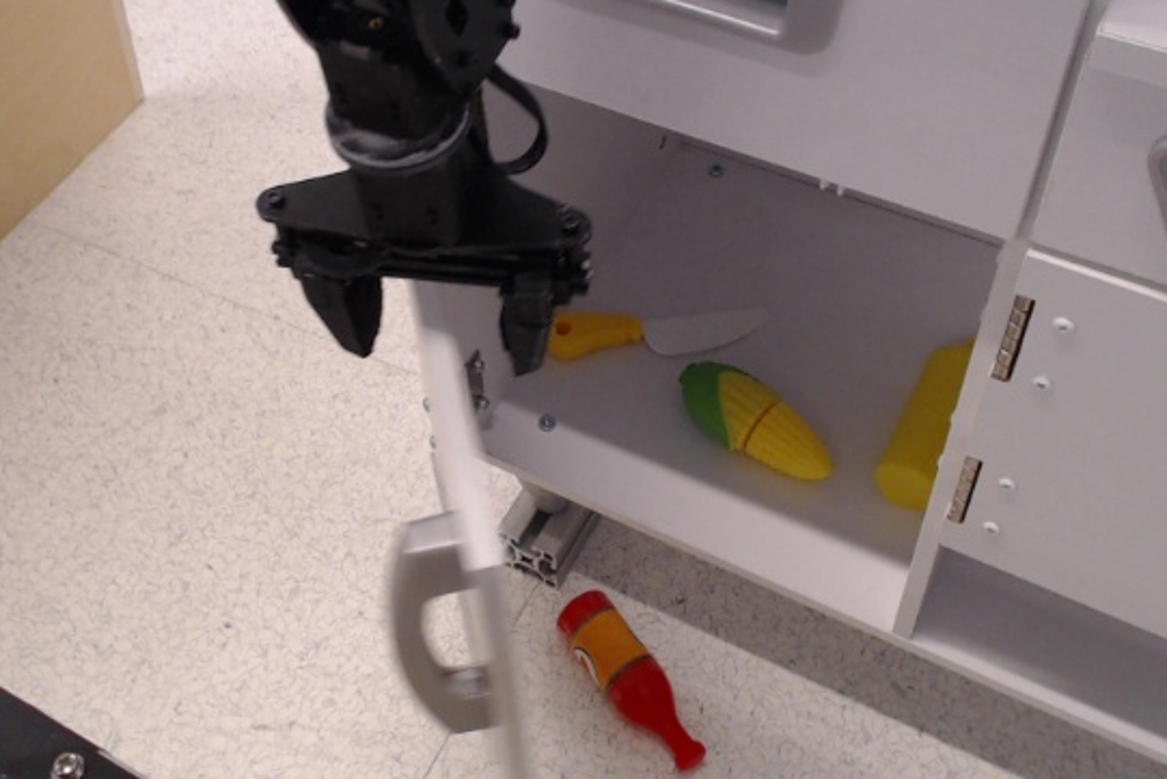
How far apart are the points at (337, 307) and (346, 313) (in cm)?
0.4
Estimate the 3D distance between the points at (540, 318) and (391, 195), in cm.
6.4
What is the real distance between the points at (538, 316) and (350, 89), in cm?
9.9
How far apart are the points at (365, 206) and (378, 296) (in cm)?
8.3
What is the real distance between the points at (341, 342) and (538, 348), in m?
0.068
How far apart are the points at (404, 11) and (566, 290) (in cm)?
12.7
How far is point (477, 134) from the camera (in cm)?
39.7
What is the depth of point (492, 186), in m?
0.401
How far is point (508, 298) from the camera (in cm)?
39.8
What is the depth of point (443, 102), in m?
0.350
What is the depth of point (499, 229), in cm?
39.1
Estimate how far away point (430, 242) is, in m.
0.387
